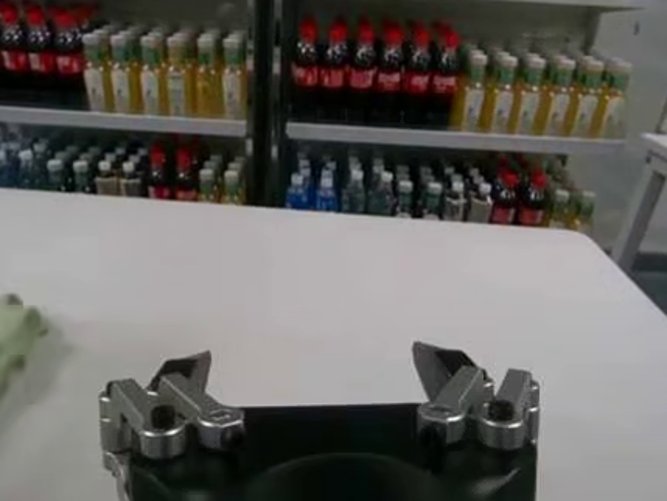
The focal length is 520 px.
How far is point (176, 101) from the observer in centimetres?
133.5

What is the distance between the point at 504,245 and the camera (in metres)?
0.660

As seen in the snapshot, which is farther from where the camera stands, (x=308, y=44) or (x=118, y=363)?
(x=308, y=44)

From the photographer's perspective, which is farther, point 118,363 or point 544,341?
point 544,341

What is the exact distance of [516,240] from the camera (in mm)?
671

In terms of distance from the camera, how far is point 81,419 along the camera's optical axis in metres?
0.359

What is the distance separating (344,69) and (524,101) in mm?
470

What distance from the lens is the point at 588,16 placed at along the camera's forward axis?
157.4 centimetres

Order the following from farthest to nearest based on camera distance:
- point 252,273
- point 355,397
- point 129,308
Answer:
point 252,273 → point 129,308 → point 355,397

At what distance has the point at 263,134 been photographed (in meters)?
1.288

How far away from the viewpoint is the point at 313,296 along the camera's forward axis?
52.1cm

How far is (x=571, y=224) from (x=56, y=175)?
1.458m

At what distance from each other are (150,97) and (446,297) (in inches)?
42.98

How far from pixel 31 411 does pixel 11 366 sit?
5.1cm

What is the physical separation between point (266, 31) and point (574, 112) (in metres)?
0.810

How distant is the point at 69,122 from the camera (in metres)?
1.328

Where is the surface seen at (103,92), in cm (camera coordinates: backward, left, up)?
(-132.3, 61.0, 41.7)

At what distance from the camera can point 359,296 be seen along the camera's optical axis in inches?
20.80

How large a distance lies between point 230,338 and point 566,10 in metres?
1.568

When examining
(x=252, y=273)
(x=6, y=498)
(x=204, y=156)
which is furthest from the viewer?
(x=204, y=156)

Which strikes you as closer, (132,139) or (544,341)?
(544,341)

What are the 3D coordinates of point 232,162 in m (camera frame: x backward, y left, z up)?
(-1.502, 0.299, 0.258)

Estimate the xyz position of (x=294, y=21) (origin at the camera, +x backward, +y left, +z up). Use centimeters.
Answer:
(-124.9, 9.7, 55.9)
